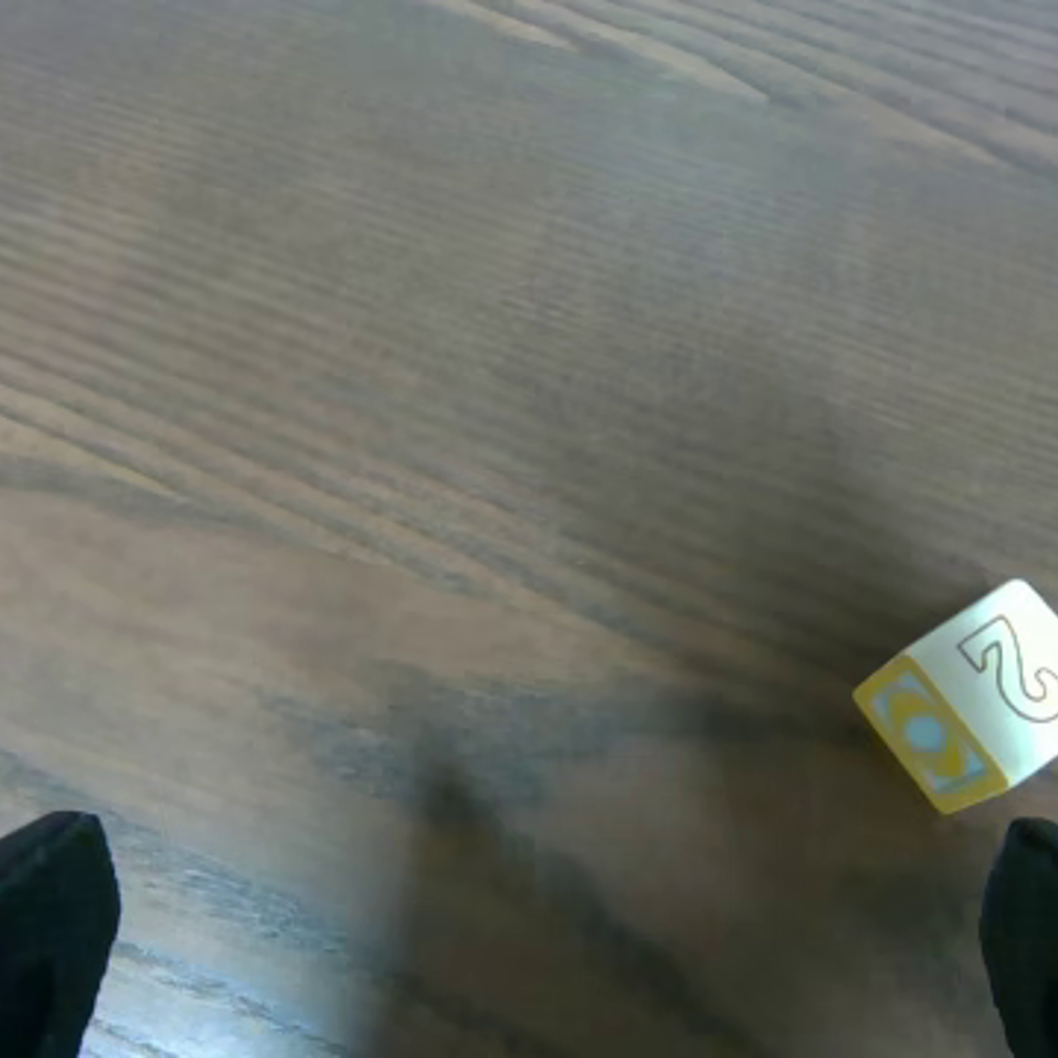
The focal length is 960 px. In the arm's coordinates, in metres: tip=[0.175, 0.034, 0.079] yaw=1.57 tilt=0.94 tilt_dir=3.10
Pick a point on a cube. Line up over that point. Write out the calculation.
Cube: pixel (994, 692)
Spot straight below the gripper: (506, 941)
Error right in the picture ≈ 0.086 m
Error up in the picture ≈ 0.040 m
Picture right, in the arm's axes = (cos(yaw), sin(yaw)) = (cos(1.57), sin(1.57)) = (0.001, 1.000)
Picture up, in the arm's axes = (-sin(yaw), cos(yaw)) = (-1.000, 0.001)
Move = error right × picture right + error up × picture up = 0.086 × (0.001, 1.000) + 0.040 × (-1.000, 0.001) = (-0.040, 0.086) m
New position = tip + move = (0.175, 0.034) + (-0.040, 0.086) = (0.135, 0.120) m
Distance to move = √((-0.040)² + 0.086²) = 0.095 m
Lined up before the move (within 0.02 m)? 0.095 ≥ 0.02, so no
